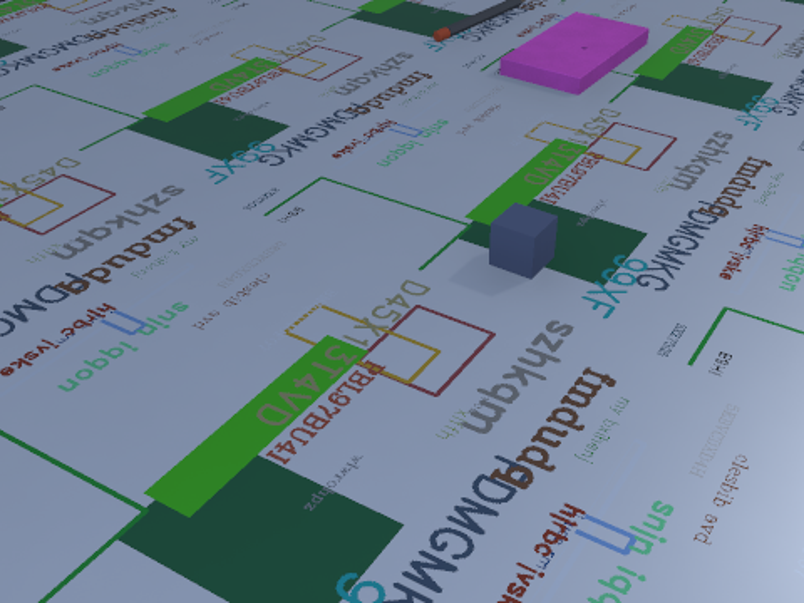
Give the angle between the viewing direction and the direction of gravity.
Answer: 55 deg.
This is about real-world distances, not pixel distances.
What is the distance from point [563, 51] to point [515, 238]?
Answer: 258mm.
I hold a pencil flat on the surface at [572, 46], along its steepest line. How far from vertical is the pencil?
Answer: 90 deg.
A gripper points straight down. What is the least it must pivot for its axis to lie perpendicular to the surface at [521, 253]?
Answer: 90 deg.
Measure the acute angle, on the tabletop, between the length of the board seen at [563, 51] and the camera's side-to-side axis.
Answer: 55 deg.
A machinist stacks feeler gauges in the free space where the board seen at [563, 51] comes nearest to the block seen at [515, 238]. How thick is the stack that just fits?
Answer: 188mm.
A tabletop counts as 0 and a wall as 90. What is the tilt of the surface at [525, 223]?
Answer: 1 deg.
